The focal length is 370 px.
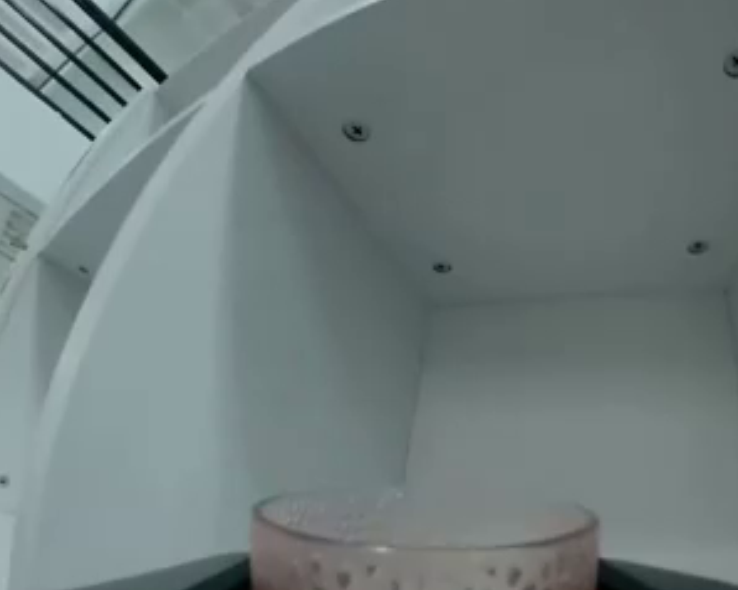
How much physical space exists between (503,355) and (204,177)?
0.786 ft

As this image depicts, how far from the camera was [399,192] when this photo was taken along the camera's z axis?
23.5 centimetres

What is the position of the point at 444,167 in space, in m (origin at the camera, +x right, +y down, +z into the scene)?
(0.041, -0.073, 0.211)

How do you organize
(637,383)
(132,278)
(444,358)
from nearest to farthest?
(132,278) → (637,383) → (444,358)

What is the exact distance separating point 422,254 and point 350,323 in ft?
0.275

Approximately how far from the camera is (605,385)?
232mm

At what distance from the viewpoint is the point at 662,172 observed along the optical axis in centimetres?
16.6

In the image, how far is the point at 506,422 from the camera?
25.6cm

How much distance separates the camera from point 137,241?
0.132 meters

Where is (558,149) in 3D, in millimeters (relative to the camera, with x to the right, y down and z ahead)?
(95, -79, 181)

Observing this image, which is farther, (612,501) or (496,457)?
(496,457)

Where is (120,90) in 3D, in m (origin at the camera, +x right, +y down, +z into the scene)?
(-1.639, -1.408, 2.232)

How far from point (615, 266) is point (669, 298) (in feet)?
0.188

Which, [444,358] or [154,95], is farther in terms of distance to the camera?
[154,95]

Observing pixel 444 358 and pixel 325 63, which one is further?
pixel 444 358

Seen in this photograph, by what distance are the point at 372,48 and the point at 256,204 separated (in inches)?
3.51

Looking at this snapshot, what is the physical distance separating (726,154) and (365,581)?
0.776ft

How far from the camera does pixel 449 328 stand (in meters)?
0.323

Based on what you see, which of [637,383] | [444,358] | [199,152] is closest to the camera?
[199,152]

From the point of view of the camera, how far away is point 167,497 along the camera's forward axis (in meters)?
0.121

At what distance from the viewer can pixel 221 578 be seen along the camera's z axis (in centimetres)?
5.8

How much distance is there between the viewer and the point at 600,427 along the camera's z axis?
0.219 meters

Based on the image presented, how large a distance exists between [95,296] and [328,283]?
0.123 m
